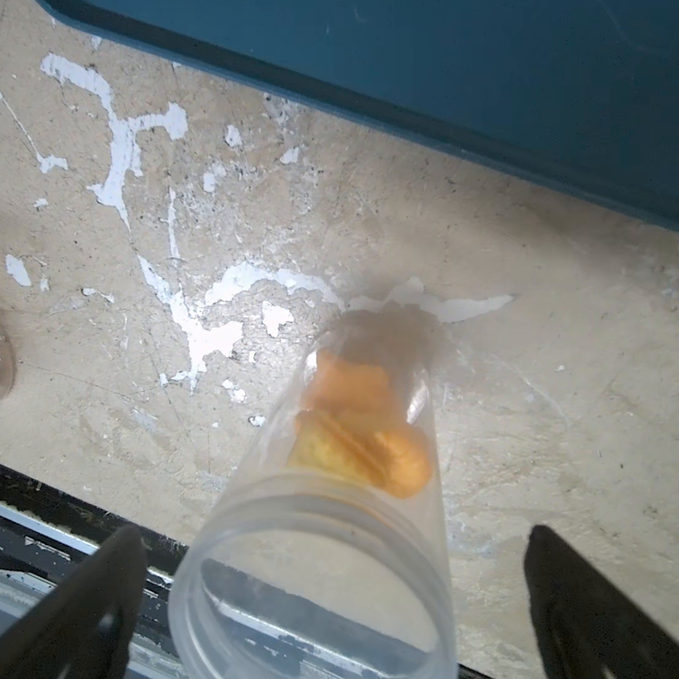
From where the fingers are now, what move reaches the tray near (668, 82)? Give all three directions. 11.6 centimetres to the right, 9.1 centimetres up and 10.2 centimetres forward in the hand's frame.
